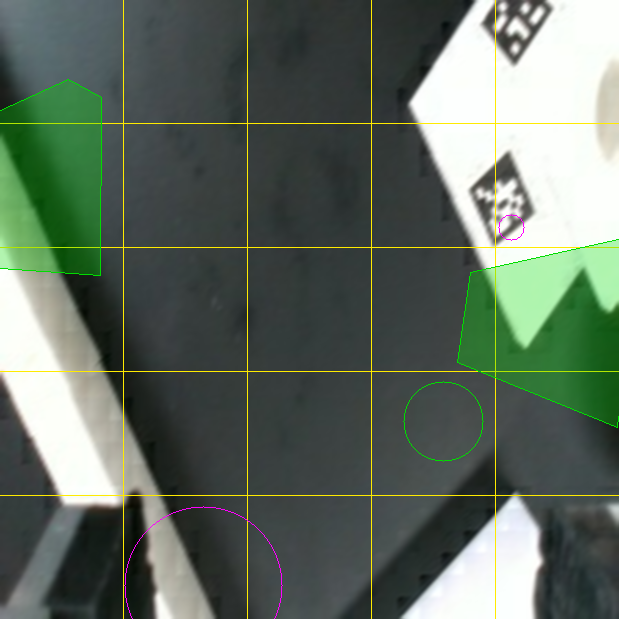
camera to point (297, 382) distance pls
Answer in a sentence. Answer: The estimated depth of point (297, 382) from the camera is 21.9 centimetres.
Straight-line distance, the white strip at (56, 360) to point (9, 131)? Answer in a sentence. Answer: The real-world distance between the white strip at (56, 360) and point (9, 131) is approximately 7.0 centimetres.
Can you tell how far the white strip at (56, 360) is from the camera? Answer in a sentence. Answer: From the lens, the white strip at (56, 360) is about 18.5 centimetres away.
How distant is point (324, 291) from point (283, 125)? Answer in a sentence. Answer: The direct distance between point (283, 125) and point (324, 291) works out to 4.9 centimetres.
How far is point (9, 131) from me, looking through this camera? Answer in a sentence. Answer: Measured from the camera, point (9, 131) is 20.3 centimetres away.
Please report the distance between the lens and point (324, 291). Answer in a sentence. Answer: From where the picture was taken, point (324, 291) is about 21.4 centimetres away.
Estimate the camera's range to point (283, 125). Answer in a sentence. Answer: Judging by eye, point (283, 125) is 20.6 centimetres from the camera.
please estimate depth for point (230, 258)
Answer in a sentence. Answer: The range from the camera to point (230, 258) is 21.1 centimetres.
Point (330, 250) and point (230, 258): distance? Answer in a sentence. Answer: Measured in 3D, the distance from point (330, 250) to point (230, 258) is 4.8 centimetres.
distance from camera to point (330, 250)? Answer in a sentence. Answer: Seen from the camera, point (330, 250) lies at a depth of 21.2 centimetres.
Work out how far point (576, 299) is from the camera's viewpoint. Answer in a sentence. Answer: The depth of point (576, 299) is 21.8 centimetres.
